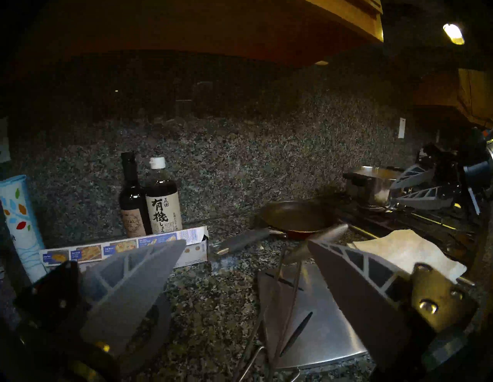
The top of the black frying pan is 0.07 m above the countertop.
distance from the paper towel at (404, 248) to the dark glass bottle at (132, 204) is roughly 0.57 m
